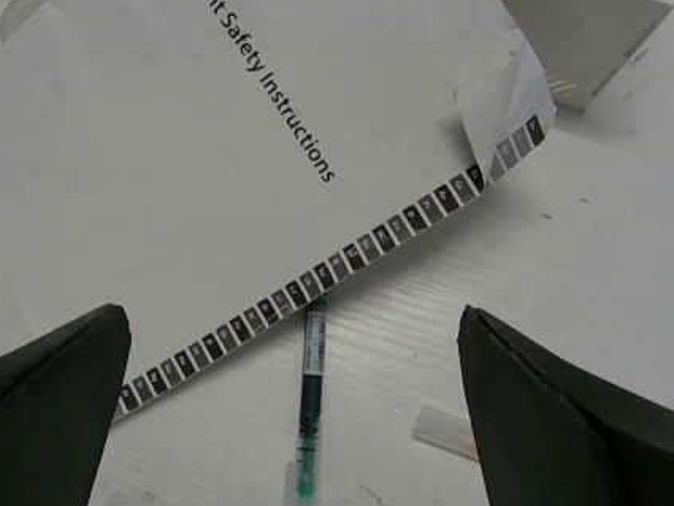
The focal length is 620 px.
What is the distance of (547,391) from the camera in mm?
96

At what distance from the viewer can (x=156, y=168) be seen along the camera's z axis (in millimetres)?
284

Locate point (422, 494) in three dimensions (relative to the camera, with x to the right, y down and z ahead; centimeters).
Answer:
(3.9, 11.0, 28.4)

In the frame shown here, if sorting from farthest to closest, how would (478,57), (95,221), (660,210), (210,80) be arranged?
(660,210)
(95,221)
(210,80)
(478,57)

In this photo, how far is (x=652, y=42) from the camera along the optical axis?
1.137ft

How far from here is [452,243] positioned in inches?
12.36

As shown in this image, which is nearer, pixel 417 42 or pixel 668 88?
pixel 417 42

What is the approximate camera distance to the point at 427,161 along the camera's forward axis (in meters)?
0.26

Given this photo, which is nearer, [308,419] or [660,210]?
[308,419]

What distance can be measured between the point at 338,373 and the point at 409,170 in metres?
0.10

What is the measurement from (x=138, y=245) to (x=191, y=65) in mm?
86

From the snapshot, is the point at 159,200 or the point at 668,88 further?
the point at 668,88

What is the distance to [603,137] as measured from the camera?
33.1 cm

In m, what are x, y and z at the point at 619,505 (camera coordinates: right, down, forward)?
(0.033, 0.030, 0.074)

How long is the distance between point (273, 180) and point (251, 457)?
12.8cm

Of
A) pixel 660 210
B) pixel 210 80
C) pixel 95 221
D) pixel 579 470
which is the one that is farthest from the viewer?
pixel 660 210

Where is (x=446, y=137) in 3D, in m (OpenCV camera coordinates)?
(0.044, -0.047, 0.255)

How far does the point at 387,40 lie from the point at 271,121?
0.195 feet

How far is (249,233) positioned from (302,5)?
10.0cm

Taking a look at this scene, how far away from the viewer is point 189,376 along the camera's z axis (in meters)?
0.29

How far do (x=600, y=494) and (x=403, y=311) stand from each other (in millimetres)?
226

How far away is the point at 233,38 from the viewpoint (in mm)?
267

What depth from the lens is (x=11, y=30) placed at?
1.039 ft
